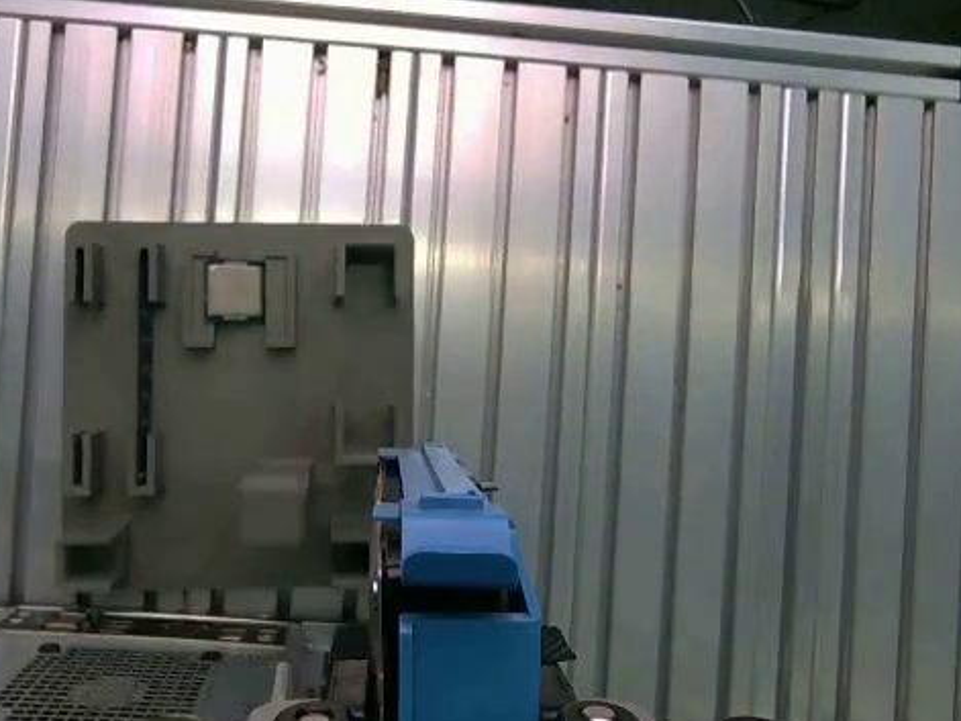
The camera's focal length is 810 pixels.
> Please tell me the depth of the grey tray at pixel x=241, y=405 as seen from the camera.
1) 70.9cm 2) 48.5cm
2
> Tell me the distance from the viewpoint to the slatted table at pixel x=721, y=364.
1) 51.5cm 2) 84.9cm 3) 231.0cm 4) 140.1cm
1
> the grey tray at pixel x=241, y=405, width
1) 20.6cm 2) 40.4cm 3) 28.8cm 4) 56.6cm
1
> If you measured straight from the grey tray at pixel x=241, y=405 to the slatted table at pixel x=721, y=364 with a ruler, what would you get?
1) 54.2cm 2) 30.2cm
2
